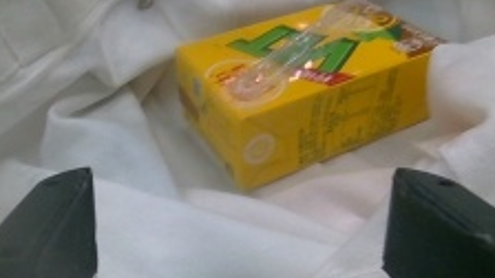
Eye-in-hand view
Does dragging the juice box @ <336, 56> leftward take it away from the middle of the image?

no

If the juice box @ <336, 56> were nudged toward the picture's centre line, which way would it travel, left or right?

left

